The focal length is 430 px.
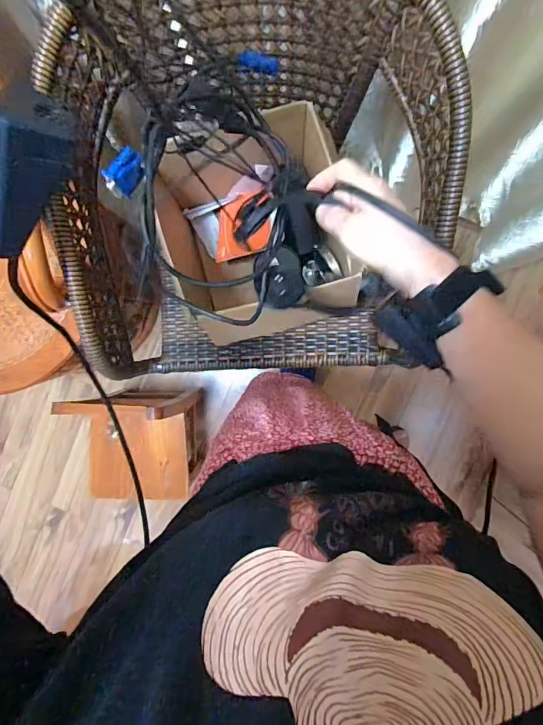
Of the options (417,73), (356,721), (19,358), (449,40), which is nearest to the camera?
(356,721)

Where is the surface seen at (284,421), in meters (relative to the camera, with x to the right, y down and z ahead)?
(0.016, 0.070, 0.512)

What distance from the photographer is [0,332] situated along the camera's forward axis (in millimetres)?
837

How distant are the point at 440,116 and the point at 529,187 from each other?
42.9cm

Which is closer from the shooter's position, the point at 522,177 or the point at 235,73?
the point at 235,73

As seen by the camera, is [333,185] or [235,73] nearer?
[333,185]

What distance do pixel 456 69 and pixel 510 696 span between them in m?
0.613

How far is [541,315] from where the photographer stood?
1334 millimetres

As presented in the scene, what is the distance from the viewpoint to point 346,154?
43.68 inches

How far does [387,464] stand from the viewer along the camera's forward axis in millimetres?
421

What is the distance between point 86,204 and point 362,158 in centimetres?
73.6

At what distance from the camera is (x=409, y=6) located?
0.524m

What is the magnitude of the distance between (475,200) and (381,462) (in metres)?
0.963

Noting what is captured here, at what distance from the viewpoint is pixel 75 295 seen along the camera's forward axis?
62.2 centimetres

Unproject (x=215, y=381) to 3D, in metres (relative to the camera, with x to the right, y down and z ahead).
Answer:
(-0.164, 0.054, 1.255)

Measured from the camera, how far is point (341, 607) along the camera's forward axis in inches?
9.10

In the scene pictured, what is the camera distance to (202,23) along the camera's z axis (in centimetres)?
61.2

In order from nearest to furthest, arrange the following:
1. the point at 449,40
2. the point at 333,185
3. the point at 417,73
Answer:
the point at 333,185
the point at 449,40
the point at 417,73

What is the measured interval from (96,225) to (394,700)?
2.314 feet

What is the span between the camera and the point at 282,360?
83.7 cm

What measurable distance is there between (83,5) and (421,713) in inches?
29.10

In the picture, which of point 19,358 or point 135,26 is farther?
point 19,358

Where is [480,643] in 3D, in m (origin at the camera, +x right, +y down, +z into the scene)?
(0.103, 0.138, 0.212)
